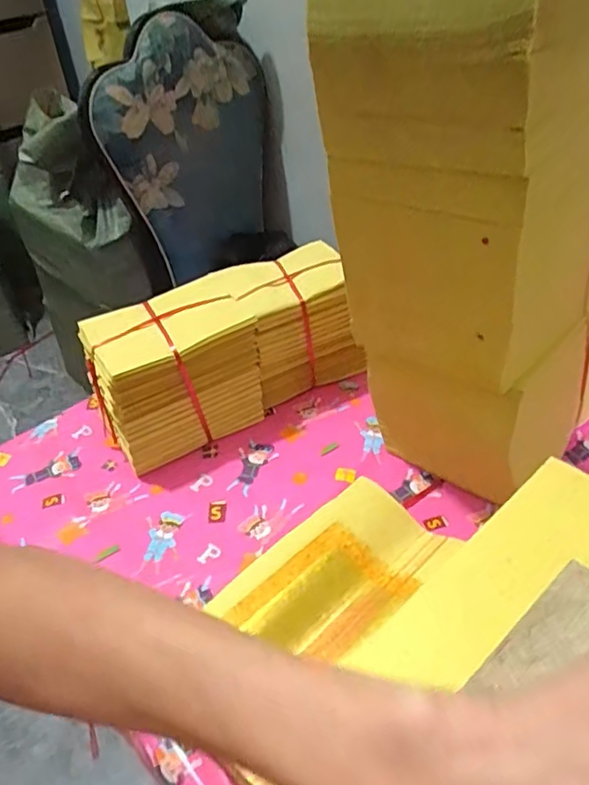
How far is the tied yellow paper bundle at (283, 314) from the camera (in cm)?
73.6
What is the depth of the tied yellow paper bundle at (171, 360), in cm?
67.9
